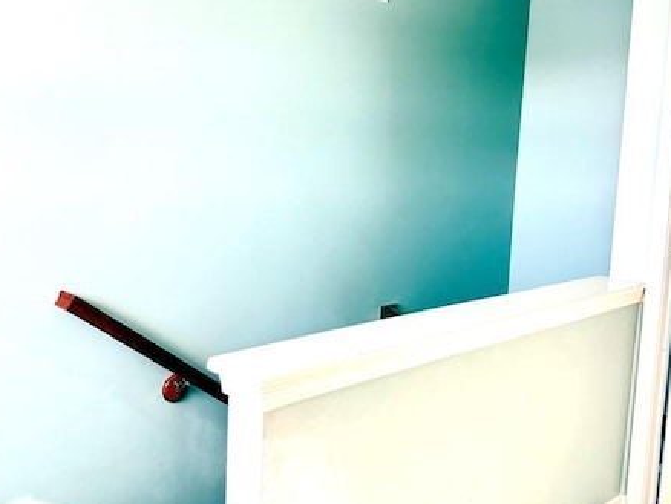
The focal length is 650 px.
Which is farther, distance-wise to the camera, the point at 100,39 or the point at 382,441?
the point at 100,39

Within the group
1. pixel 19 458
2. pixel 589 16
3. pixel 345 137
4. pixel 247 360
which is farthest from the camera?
pixel 589 16

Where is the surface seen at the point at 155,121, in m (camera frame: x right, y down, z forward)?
(-0.66, -0.47, 2.33)

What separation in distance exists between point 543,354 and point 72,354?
5.07 ft

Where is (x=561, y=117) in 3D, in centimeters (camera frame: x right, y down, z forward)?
(131, -78, 383)

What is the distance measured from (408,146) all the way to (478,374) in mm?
1756

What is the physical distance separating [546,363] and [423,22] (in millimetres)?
1956

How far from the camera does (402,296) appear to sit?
11.2 feet

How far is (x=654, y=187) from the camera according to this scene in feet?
7.83

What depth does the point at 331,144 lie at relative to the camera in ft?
9.72

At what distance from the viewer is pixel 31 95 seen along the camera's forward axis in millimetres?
2016

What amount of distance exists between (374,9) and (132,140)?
54.8 inches

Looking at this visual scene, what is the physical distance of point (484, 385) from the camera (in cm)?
183

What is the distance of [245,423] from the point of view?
1.29 metres

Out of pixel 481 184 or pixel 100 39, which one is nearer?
pixel 100 39

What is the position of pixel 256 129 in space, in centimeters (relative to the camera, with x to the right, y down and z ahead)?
(-33, -50, 265)

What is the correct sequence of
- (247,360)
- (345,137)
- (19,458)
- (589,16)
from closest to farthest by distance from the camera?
(247,360) < (19,458) < (345,137) < (589,16)

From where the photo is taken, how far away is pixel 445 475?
1.76 m

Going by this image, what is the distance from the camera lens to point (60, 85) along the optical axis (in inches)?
81.7

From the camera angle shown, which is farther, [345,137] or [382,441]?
[345,137]

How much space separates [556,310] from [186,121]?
145 cm

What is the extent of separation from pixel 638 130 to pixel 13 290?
2237 mm

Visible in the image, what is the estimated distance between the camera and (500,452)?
6.32 ft
